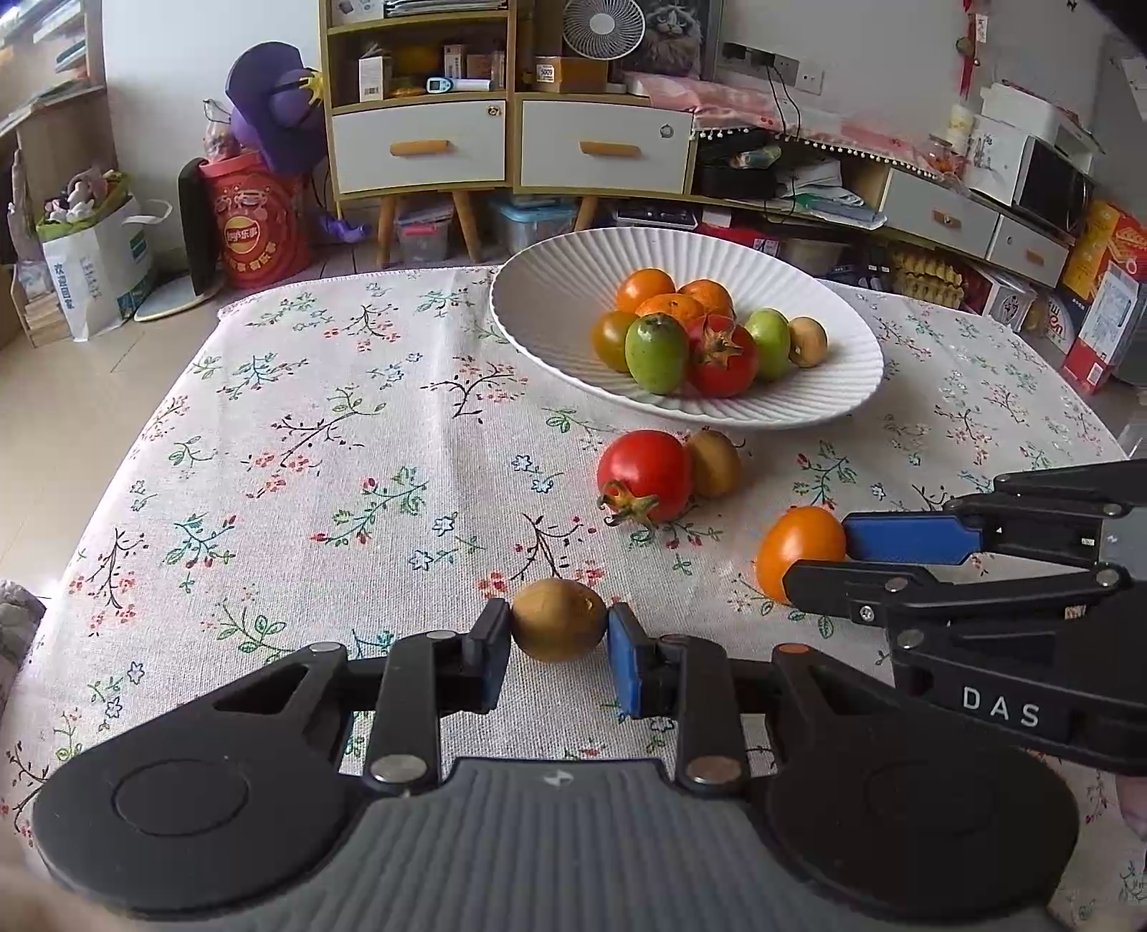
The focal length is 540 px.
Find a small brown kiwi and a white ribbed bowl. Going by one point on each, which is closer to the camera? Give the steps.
Small brown kiwi: pixel (558, 621), depth ≈ 14.3 cm
White ribbed bowl: pixel (545, 288), depth ≈ 28.5 cm
Comparison: 14.3 < 28.5
Closer: small brown kiwi
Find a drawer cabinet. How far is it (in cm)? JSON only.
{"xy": [500, 143], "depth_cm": 92.1}
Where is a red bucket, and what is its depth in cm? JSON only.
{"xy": [258, 230], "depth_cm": 99.2}
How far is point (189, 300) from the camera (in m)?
1.03
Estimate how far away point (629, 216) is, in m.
1.08
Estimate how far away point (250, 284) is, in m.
1.08
